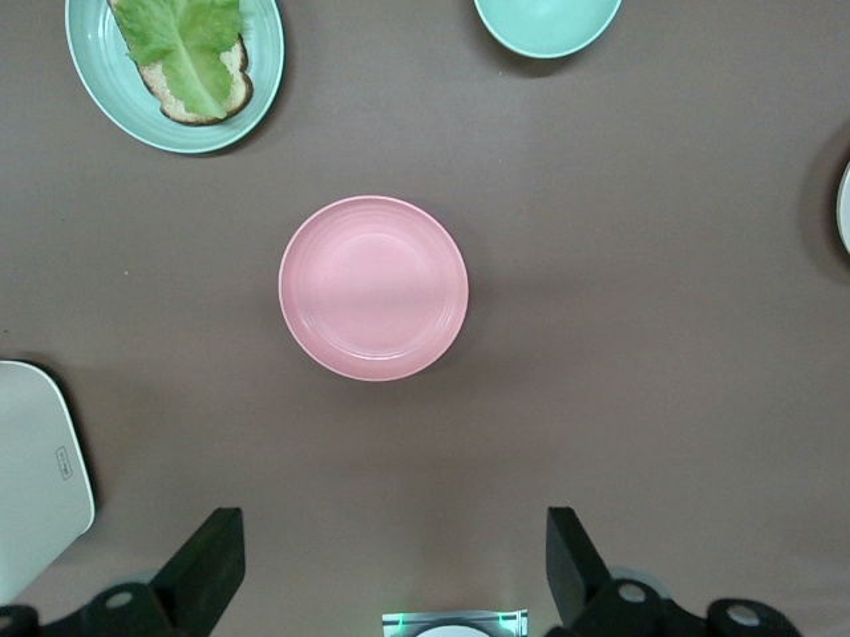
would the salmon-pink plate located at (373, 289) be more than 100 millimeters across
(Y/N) Y
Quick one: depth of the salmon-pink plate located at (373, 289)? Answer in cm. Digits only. 55.7
